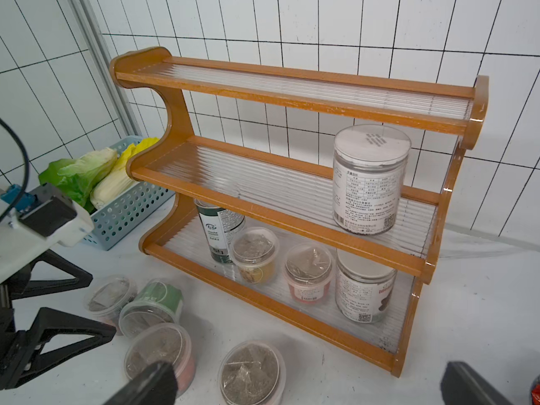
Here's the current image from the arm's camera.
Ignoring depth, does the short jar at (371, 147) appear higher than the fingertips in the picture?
yes
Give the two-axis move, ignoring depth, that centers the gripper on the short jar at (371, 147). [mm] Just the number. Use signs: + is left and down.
[-65, -15]
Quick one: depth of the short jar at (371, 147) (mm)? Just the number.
302
